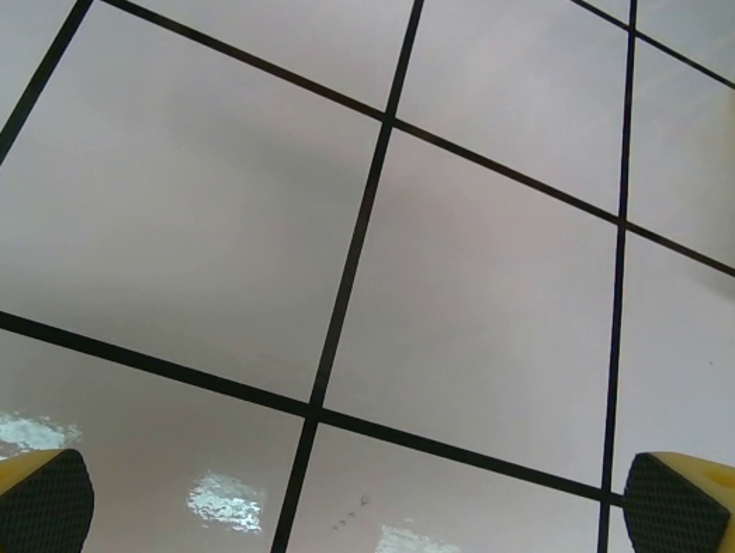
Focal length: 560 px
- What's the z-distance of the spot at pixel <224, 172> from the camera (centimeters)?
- Roughly 16.2 centimeters from the viewpoint.
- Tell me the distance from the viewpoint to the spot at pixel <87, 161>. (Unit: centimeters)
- I'd estimate 14.9 centimeters.
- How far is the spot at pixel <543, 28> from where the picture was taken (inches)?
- Estimated at 9.1 inches.
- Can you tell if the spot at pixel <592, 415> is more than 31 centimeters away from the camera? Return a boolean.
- False
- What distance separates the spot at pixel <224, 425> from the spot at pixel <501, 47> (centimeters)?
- It comes to 17.4 centimeters.
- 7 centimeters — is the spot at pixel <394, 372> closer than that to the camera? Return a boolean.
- False
